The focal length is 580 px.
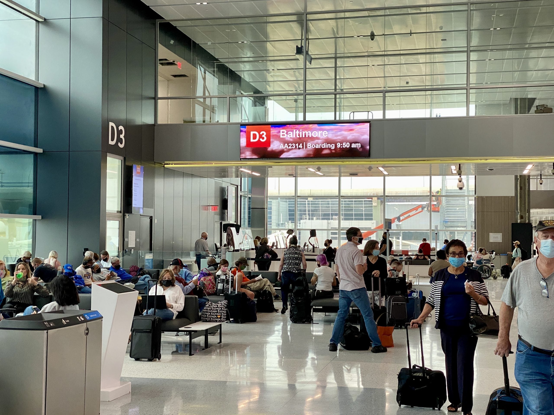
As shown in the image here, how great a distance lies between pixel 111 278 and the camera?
11.4m

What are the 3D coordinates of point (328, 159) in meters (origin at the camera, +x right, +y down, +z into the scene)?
(1.41, -1.32, 15.96)

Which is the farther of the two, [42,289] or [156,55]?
[156,55]

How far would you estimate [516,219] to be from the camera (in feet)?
95.3

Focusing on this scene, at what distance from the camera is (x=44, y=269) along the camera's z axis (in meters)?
10.2

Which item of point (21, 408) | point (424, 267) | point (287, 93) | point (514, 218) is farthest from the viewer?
point (514, 218)

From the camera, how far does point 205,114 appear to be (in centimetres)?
1694

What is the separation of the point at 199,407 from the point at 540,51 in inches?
567

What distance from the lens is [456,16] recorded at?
16375 mm

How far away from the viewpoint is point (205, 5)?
16.5 metres

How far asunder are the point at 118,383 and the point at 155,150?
12.0m

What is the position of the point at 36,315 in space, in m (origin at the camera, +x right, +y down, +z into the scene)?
(-1.74, 0.78, 4.21)

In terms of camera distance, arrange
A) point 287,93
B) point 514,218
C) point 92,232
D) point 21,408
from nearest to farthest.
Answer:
point 21,408 < point 92,232 < point 287,93 < point 514,218

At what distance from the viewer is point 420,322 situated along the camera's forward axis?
491 cm

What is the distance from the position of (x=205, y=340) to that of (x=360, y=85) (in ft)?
33.4

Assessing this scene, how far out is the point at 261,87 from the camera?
16938mm

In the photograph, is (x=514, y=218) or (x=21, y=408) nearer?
(x=21, y=408)

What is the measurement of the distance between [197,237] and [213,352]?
12590 millimetres

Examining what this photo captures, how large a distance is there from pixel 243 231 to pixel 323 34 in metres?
11.6

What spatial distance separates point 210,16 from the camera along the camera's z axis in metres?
17.4

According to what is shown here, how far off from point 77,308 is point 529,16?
48.8 feet

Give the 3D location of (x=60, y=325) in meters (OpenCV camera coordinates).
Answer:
(-1.51, 0.82, 4.07)
